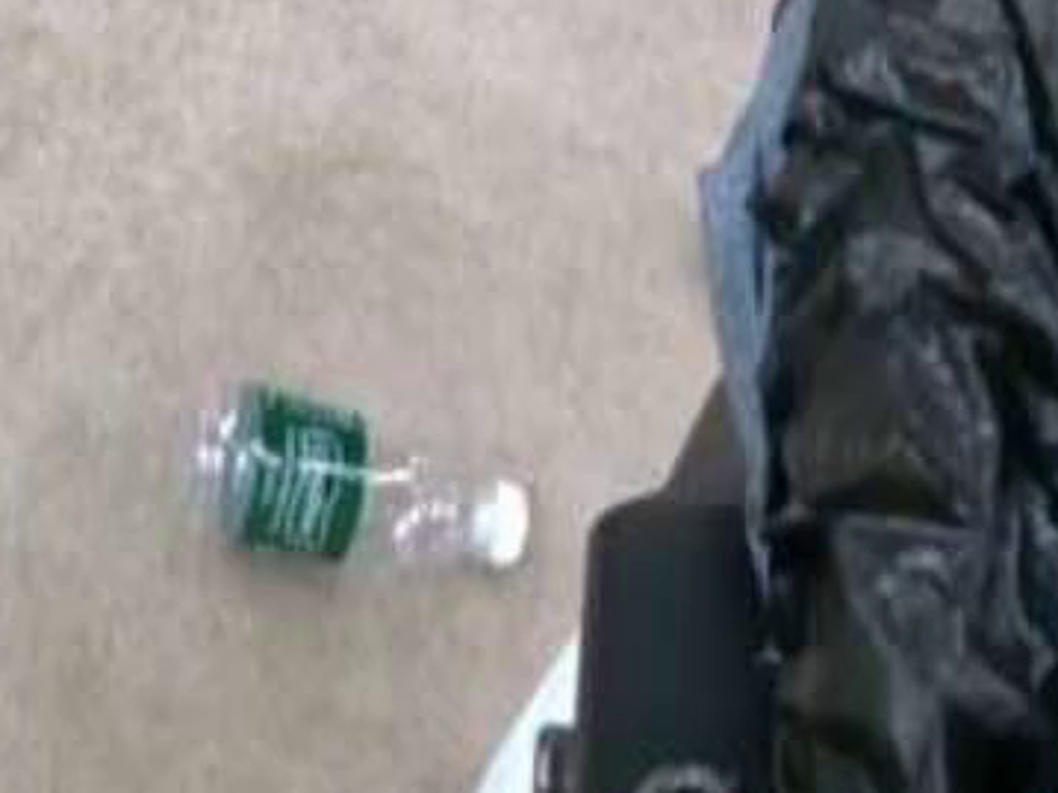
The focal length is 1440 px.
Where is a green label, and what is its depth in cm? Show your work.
Location: (307, 455)
Endpoints: (243, 473), (366, 473)
Size in the image = 366 - 243 = 123 px
True size ≈ 5.6 cm
Depth = focal length · true size / size in the image = 1440 · 5.6 / 123 = 65.6 cm
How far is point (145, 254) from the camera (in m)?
0.77
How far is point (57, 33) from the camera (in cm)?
82.4
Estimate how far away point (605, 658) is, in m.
0.12
